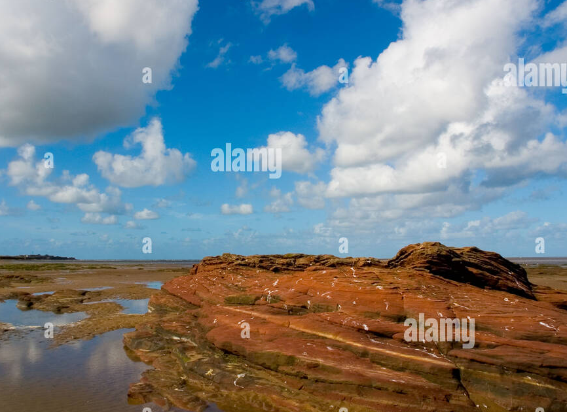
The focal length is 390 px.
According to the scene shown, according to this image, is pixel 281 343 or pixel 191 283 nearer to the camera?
pixel 281 343

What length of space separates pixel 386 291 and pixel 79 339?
20.9 m

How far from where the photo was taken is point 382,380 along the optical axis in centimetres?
1595

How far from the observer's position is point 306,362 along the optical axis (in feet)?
56.8

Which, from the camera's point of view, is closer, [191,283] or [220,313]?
[220,313]

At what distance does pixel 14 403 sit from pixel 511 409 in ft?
64.1

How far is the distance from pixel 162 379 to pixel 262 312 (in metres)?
6.56

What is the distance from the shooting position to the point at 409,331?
18842 millimetres

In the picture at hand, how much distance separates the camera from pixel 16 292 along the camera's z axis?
160ft

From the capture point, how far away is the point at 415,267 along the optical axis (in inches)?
1058

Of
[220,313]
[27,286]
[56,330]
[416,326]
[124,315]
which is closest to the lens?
[416,326]

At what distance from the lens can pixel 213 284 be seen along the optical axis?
30250 millimetres

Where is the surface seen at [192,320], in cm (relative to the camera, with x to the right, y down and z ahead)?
(-621, 781, 2584)

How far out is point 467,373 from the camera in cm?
1688

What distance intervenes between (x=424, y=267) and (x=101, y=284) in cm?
5972

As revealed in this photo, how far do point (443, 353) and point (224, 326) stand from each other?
1103 centimetres

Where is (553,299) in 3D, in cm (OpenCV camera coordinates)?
(1705, 602, 2676)

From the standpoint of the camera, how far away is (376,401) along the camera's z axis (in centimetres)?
1549

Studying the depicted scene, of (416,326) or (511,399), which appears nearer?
(511,399)

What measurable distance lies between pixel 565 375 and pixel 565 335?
7.81 feet

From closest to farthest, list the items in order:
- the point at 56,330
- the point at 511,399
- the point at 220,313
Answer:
the point at 511,399 → the point at 220,313 → the point at 56,330

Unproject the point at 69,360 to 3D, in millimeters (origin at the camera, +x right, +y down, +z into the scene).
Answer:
(-12314, 8920, 21289)

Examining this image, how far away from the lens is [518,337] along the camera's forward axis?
60.1 feet
